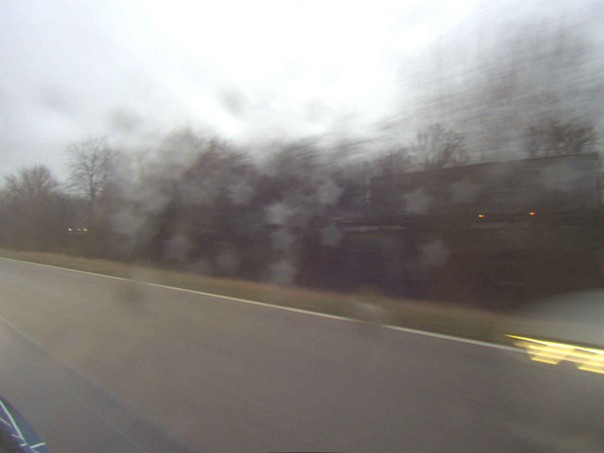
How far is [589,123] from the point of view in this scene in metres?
8.38

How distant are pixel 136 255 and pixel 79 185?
24.0 meters

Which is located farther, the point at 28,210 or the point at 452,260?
the point at 28,210

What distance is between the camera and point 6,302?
8.37 metres

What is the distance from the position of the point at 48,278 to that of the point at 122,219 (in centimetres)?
1279

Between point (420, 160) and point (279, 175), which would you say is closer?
point (420, 160)

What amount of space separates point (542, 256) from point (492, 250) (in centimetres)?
280

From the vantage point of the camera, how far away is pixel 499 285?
28.5 feet

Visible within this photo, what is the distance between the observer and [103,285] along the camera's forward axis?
424 inches

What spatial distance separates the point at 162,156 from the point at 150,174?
131 centimetres

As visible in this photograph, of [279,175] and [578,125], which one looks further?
[279,175]

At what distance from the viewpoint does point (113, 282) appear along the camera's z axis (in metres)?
11.5

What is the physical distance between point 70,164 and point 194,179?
28.4m

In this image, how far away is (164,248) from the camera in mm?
19969

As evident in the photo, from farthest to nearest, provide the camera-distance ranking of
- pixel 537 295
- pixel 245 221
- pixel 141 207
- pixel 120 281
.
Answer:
pixel 141 207 > pixel 245 221 > pixel 120 281 > pixel 537 295

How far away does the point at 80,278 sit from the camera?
490 inches

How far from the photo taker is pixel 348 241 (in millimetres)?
12054

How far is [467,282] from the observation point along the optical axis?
9.22 m

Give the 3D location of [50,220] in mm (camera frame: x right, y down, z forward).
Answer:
(-23914, -576, 36024)

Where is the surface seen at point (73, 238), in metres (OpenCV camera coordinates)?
(-20.27, 1.05, 33.60)

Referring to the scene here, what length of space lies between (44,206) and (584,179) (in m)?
42.7

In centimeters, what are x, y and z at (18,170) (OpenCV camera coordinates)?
(-4452, -851, 5962)

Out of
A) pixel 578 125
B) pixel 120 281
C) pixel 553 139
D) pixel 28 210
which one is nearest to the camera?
pixel 578 125
